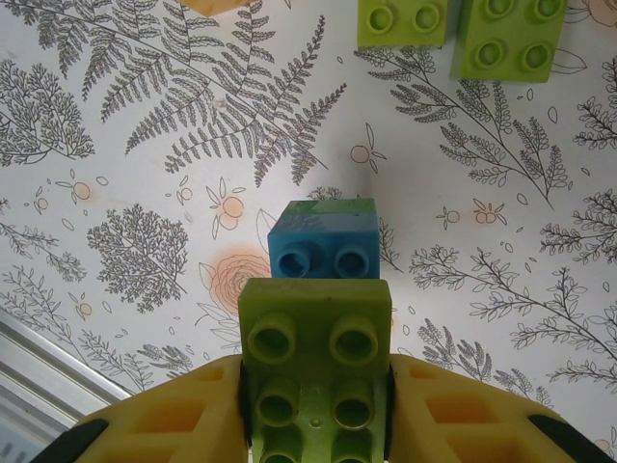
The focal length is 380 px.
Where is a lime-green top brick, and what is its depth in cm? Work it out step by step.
Pixel: (329, 206)
Endpoints: (286, 208), (374, 205)
Apparent size = √((374 - 286)² + (208 - 205)²) = 88 px
Actual size ≈ 3.1 cm
Distance from the camera = focal length × actual size / apparent size = 380 × 3.1 / 88 = 13.4 cm
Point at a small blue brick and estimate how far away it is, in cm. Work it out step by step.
Pixel: (329, 245)
Endpoints: (269, 244), (378, 244)
Apparent size = 378 - 269 = 109 px
Actual size ≈ 3.0 cm
Distance from the camera = focal length × actual size / apparent size = 380 × 3.0 / 109 = 10.5 cm
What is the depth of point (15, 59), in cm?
17.7
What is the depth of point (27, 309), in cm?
22.5
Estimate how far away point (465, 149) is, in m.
0.165
